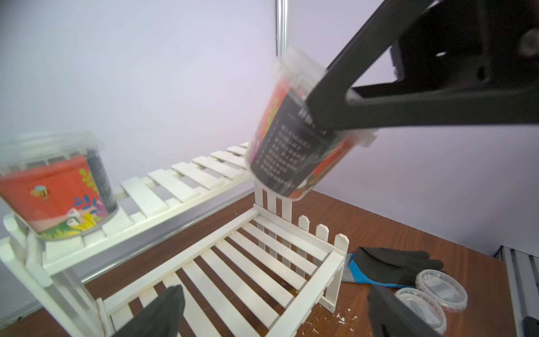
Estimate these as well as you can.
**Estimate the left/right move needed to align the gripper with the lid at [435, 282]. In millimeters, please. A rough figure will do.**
301 millimeters right

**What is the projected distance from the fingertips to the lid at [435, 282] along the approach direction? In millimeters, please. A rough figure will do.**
Approximately 168 millimeters

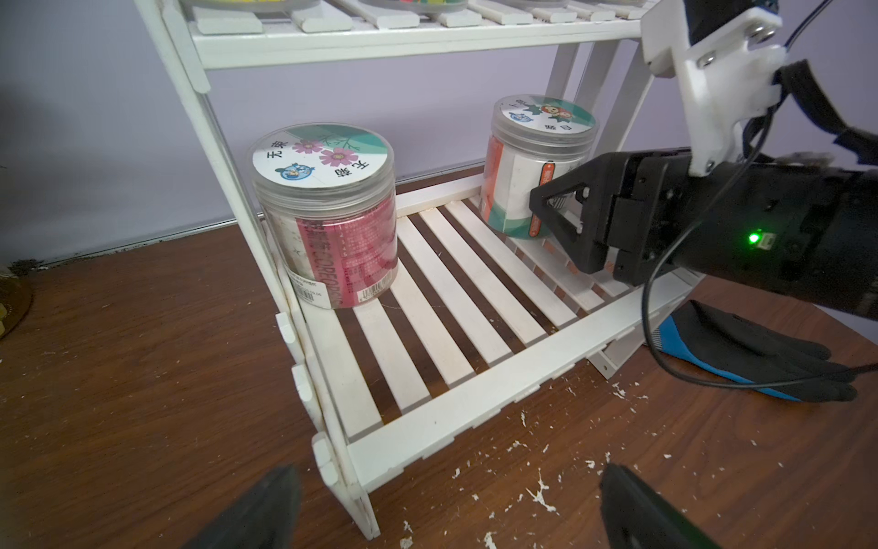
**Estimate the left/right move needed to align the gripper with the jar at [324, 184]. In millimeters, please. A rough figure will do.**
60 millimeters left

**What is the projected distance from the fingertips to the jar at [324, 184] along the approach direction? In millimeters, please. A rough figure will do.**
Approximately 106 millimeters

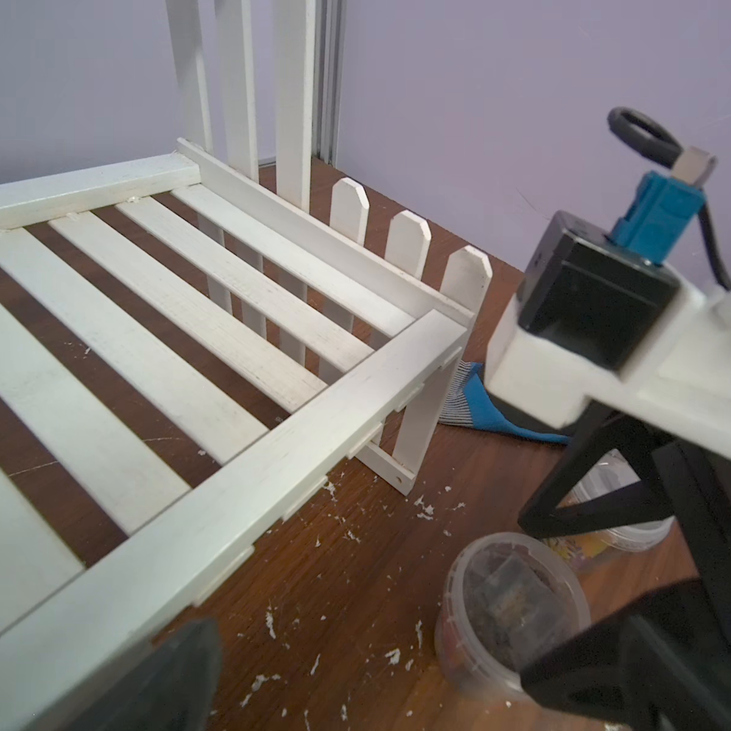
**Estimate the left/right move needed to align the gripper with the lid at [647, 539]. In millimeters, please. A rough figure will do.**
141 millimeters right

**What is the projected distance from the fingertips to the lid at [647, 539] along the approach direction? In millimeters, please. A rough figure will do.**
Approximately 118 millimeters

